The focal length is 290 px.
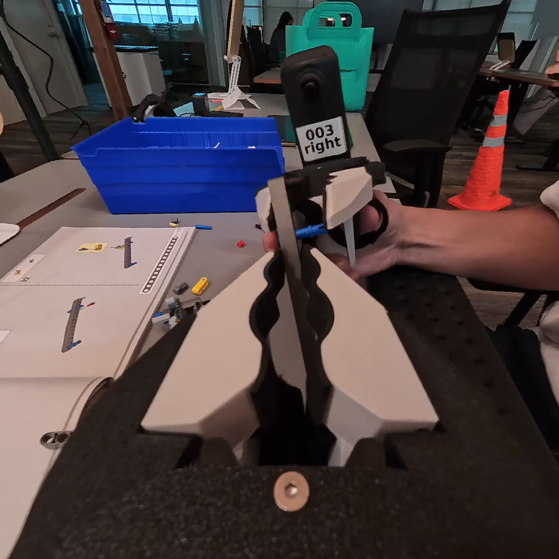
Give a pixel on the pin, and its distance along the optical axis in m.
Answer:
[309,231], 0.148 m

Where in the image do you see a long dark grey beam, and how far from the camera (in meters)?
(284,225), 0.141 meters

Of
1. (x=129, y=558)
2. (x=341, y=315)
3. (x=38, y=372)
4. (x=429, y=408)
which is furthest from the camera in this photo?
(x=38, y=372)

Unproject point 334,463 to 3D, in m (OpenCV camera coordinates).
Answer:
(0.037, 0.121, 0.187)

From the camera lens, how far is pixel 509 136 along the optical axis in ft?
11.593

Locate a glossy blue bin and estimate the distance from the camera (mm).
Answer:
(181,165), 436 mm

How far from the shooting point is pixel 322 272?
0.115 metres

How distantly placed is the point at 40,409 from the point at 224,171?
352mm

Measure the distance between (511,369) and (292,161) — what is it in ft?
1.934

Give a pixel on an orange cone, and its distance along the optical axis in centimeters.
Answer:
(487,161), 178.9 centimeters

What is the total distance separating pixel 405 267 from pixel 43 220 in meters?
0.537

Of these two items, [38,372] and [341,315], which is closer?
[341,315]

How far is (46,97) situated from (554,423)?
6.065 meters

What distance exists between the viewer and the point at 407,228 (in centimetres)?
29.4

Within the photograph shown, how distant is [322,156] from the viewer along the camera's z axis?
267 mm

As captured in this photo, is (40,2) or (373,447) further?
(40,2)

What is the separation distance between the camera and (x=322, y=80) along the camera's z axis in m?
0.227

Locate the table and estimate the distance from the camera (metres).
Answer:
(219,256), 0.395 metres

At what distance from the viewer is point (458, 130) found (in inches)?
151.80

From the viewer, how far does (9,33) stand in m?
3.926

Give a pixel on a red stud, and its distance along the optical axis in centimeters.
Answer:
[240,244], 40.8 centimeters

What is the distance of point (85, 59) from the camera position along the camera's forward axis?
503.2 centimetres

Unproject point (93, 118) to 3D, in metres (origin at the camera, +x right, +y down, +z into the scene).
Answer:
(-2.550, -2.215, 4.281)
